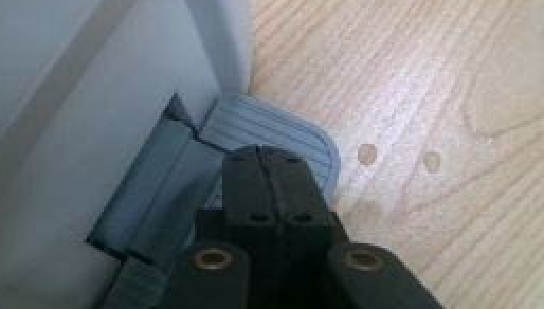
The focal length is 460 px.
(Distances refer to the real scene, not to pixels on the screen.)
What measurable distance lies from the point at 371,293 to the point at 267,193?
0.027 m

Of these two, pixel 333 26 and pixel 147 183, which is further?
pixel 333 26

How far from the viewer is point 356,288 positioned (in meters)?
0.065

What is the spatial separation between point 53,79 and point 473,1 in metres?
0.130

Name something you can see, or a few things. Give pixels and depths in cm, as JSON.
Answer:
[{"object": "grey pedal", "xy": [274, 123], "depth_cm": 12.5}]

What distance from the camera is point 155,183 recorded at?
108 mm

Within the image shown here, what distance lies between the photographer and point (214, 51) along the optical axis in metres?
0.113

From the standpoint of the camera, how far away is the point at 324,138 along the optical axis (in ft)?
0.412

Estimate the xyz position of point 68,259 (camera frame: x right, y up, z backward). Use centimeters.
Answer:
(-4.0, -2.1, -8.7)

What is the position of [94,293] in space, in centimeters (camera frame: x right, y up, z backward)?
(-3.7, -2.9, -9.0)

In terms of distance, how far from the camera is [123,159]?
0.316ft

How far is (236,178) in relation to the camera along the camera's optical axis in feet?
0.290

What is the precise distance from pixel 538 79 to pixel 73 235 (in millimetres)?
126

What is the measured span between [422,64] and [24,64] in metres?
0.115

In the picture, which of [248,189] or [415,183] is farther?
[415,183]

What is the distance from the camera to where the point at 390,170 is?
0.417ft

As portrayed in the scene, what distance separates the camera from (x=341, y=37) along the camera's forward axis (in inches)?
5.74

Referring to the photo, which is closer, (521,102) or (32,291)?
(32,291)
